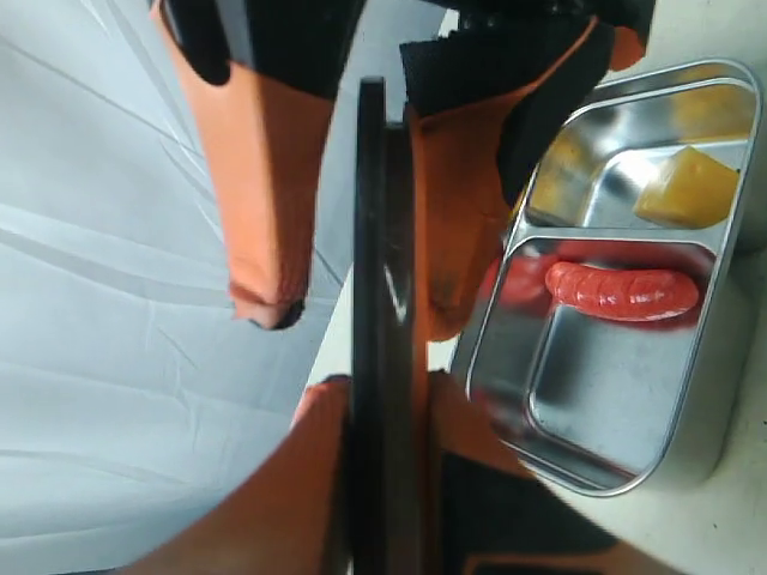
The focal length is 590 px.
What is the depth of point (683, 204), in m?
0.30
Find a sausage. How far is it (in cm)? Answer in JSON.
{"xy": [608, 294], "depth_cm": 33.0}
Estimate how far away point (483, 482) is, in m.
0.07
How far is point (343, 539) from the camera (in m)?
0.06
